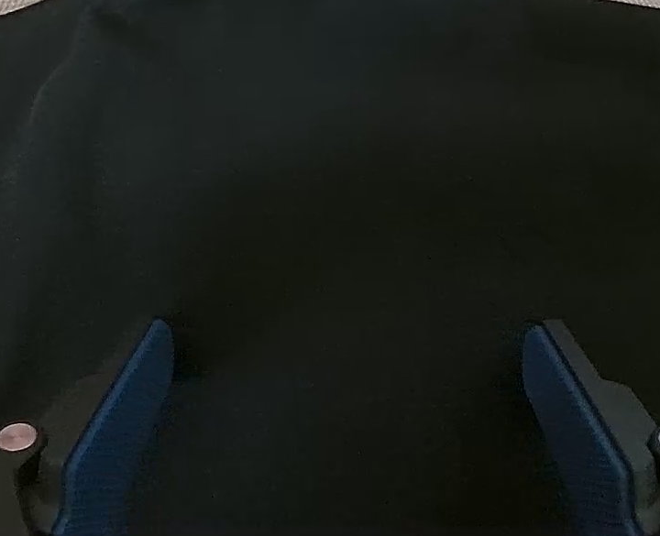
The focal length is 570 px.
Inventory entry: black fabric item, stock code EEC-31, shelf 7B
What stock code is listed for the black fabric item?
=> EEC-31
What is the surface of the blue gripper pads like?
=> The blue pads have a pattern of fine ridges across them.
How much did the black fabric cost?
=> Can't tell from the photo
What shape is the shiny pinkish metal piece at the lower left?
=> Round, like a disc
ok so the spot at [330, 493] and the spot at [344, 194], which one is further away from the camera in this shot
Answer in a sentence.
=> The spot at [344, 194] is the farther one.
